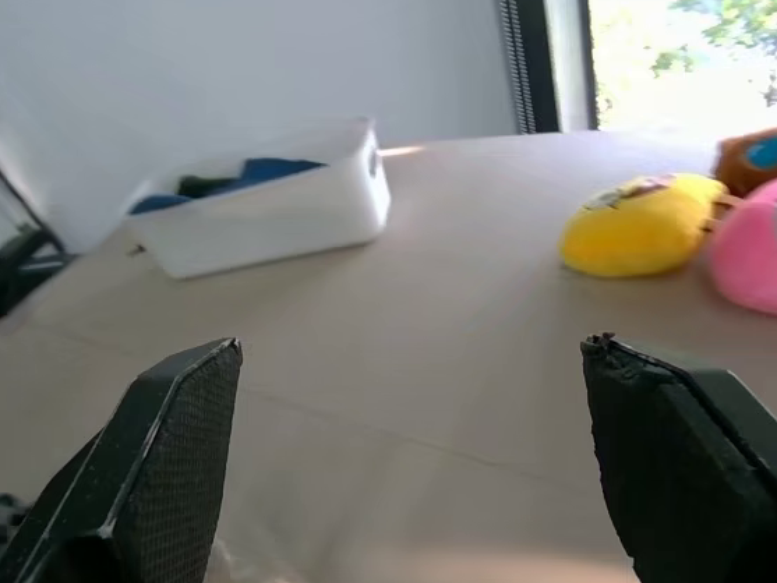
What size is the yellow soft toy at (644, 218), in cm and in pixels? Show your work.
Real size ≈ 6.3 cm
Opposite edges: (640, 177), (650, 273)
Size in the image = sqrt((650 - 640)^2 + (273 - 177)^2) = 97 px
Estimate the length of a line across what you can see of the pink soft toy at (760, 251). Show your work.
Real size ≈ 7.0 cm
Opposite edges: (760, 187), (760, 310)
Size in the image = 310 - 187 = 123 px
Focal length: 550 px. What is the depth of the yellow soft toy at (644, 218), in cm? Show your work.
Distance from the camera = focal length * real size / size in the image = 550 * 6.3 / 97 = 35.7 cm
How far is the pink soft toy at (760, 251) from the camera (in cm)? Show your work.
Distance from the camera = focal length * real size / size in the image = 550 * 7.0 / 123 = 31.3 cm
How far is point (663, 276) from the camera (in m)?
0.357
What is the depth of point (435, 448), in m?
0.318
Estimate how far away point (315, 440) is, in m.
0.353
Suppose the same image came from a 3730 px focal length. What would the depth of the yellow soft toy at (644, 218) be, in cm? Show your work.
Distance from the camera = focal length * real size / size in the image = 3730 * 6.3 / 97 = 242.3 cm
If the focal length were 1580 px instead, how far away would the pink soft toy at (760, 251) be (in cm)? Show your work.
Distance from the camera = focal length * real size / size in the image = 1580 * 7.0 / 123 = 89.9 cm
